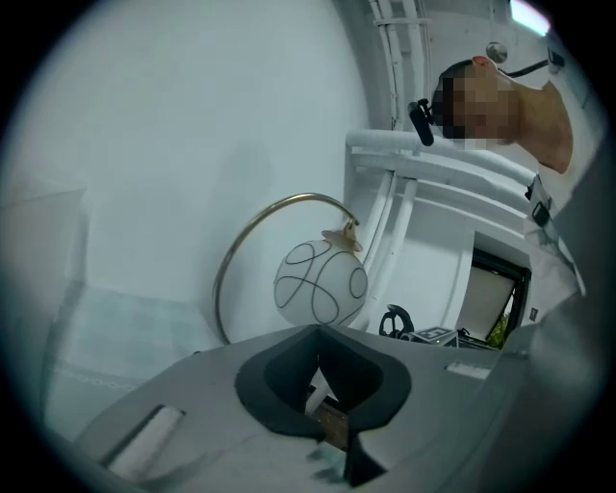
pixel (306, 341) rearward offset from pixel (261, 355) = 2.3 cm
distance camera to pixel (256, 363) = 5.2 cm
depth at pixel (285, 343) = 7.2 cm
pixel (323, 333) camera depth = 8.6 cm
camera-to-pixel (346, 361) distance = 6.6 cm
pixel (342, 355) depth value = 7.0 cm
